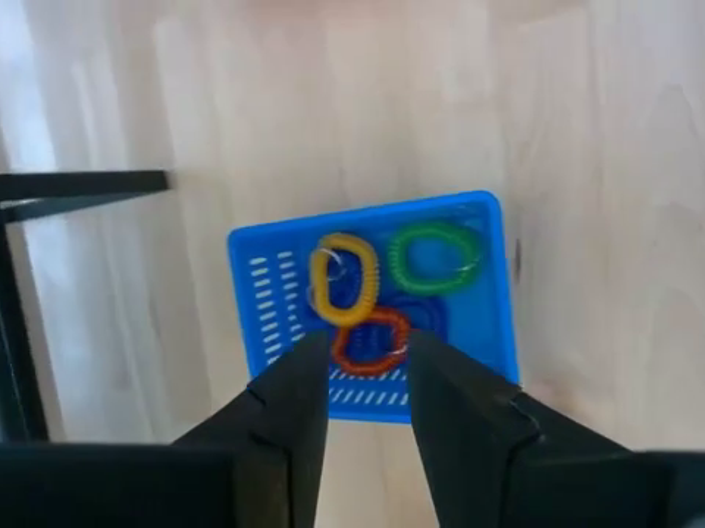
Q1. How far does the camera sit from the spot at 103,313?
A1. 41.7 centimetres

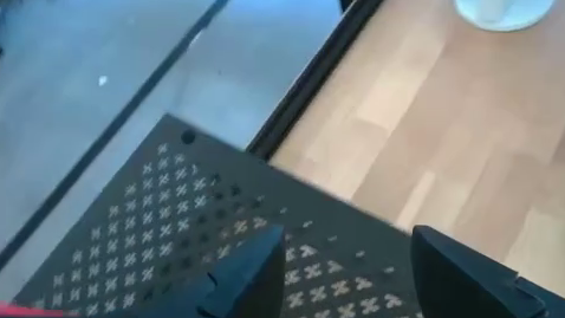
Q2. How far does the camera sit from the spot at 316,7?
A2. 177.5 centimetres

